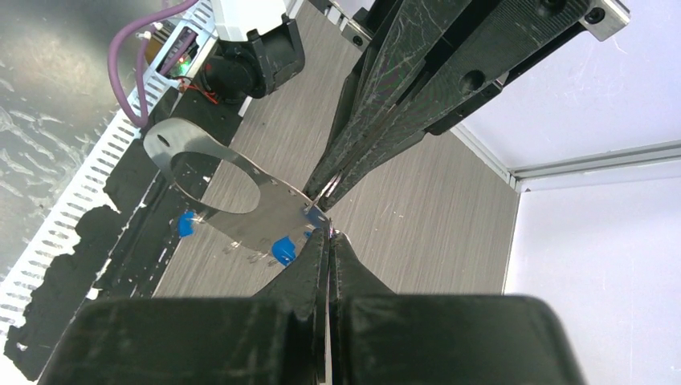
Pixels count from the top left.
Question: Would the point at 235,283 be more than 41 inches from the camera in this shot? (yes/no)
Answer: No.

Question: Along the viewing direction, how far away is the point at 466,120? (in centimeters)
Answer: 86.1 centimeters.

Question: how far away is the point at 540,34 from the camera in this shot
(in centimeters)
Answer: 11.4 centimeters.

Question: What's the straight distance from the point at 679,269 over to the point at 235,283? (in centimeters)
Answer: 77.3 centimeters.

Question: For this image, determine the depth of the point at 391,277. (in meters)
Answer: 0.621 meters.

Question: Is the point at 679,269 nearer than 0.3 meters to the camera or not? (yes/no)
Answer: No.

